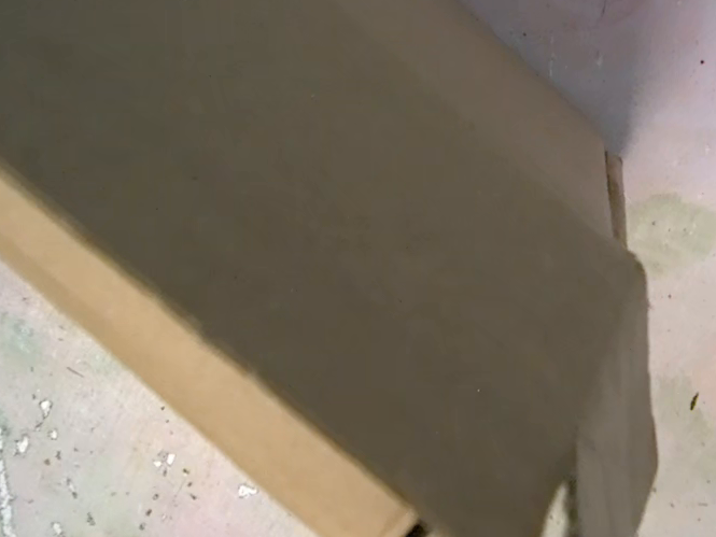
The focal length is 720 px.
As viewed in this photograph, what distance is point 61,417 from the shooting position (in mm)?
325

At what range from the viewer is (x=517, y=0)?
0.25m

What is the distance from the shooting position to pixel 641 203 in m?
0.25

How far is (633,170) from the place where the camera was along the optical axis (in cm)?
25.2

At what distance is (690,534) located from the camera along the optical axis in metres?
0.27

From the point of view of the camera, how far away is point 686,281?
0.833ft

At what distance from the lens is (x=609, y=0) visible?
0.791 feet

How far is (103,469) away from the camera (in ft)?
1.07

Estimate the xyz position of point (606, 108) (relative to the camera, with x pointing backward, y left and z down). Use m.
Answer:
(-0.249, -0.089, -0.053)

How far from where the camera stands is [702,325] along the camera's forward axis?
0.26 meters
